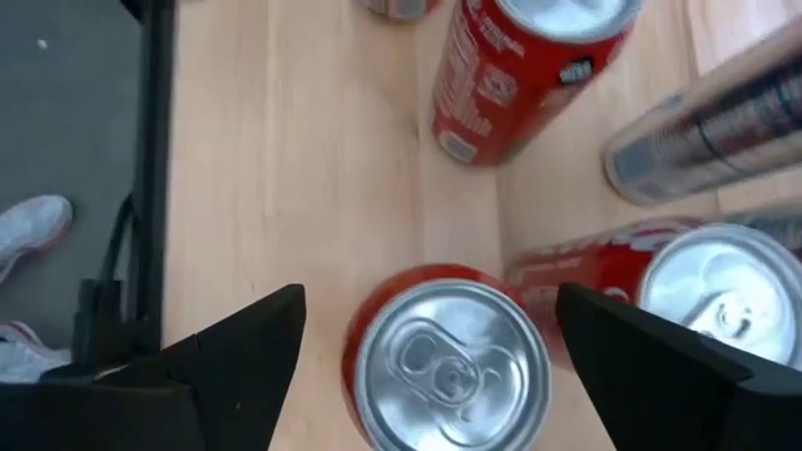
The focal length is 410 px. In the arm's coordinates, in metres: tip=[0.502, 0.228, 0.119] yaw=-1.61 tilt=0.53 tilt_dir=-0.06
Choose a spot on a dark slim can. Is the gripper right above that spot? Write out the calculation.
Dark slim can: pixel (708, 125)
Going straight down, the gripper lands at: (434, 296)
Offset right in the picture ≈ 0.122 m
Offset up in the picture ≈ 0.071 m
Picture right, in the arm's axes = (cos(yaw), sin(yaw)) = (cos(-1.61), sin(-1.61)) = (-0.039, -0.999)
Picture up, in the arm's axes = (-sin(yaw), cos(yaw)) = (0.999, -0.039)
Move = offset right × picture right + offset up × picture up = 0.122 × (-0.039, -0.999) + 0.071 × (0.999, -0.039) = (0.066, -0.125) m
Target = tip + move = (0.502, 0.228) + (0.066, -0.125) = (0.568, 0.103) m
Distance to move = √(0.066² + (-0.125)²) = 0.141 m
Lined up (within 0.02 m)? 0.141 ≥ 0.02, so no
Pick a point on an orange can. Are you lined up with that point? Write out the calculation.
Orange can: pixel (445, 357)
Going straight down, the gripper lands at: (434, 296)
Offset right in the picture ≈ 0.003 m
Offset up in the picture ≈ -0.017 m
Picture right, in the arm's axes = (cos(yaw), sin(yaw)) = (cos(-1.61), sin(-1.61)) = (-0.039, -0.999)
Picture up, in the arm's axes = (-sin(yaw), cos(yaw)) = (0.999, -0.039)
Move = offset right × picture right + offset up × picture up = 0.003 × (-0.039, -0.999) + (-0.017) × (0.999, -0.039) = (-0.017, -0.002) m
Target = tip + move = (0.502, 0.228) + (-0.017, -0.002) = (0.485, 0.226) m
Distance to move = √((-0.017)² + (-0.002)²) = 0.017 m
Lined up (within 0.02 m)? 0.017 < 0.02, so yes
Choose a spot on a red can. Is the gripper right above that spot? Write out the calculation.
Red can: pixel (696, 288)
Going straight down, the gripper lands at: (434, 296)
Offset right in the picture ≈ 0.075 m
Offset up in the picture ≈ 0.002 m
Picture right, in the arm's axes = (cos(yaw), sin(yaw)) = (cos(-1.61), sin(-1.61)) = (-0.039, -0.999)
Picture up, in the arm's axes = (-sin(yaw), cos(yaw)) = (0.999, -0.039)
Move = offset right × picture right + offset up × picture up = 0.075 × (-0.039, -0.999) + 0.002 × (0.999, -0.039) = (-0.001, -0.075) m
Target = tip + move = (0.502, 0.228) + (-0.001, -0.075) = (0.501, 0.153) m
Distance to move = √((-0.001)² + (-0.075)²) = 0.075 m
Lined up (within 0.02 m)? 0.075 ≥ 0.02, so no
